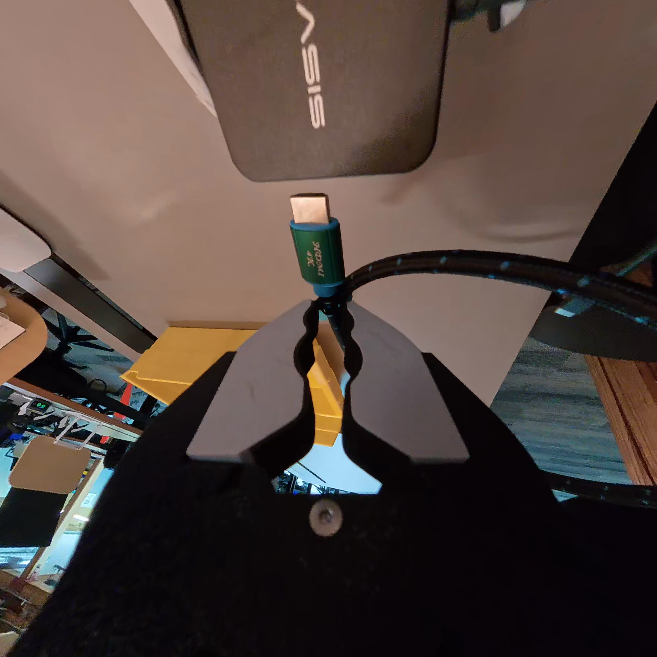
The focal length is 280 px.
The distance from the camera to the spot at (2, 213) is 12.6 inches.
The depth of the spot at (269, 423) is 2.7 inches.
The depth of the spot at (574, 41) is 5.3 inches.
